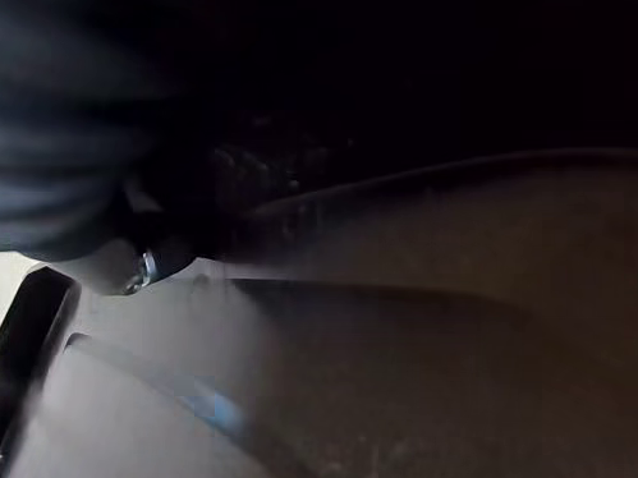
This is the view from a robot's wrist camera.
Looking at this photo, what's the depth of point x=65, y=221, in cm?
7.8 cm

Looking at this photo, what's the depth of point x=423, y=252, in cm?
9.6 cm

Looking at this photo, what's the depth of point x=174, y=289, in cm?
13.0 cm

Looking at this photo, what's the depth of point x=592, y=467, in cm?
7.2 cm

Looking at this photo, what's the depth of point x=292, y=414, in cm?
10.1 cm

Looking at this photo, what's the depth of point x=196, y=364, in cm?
12.0 cm

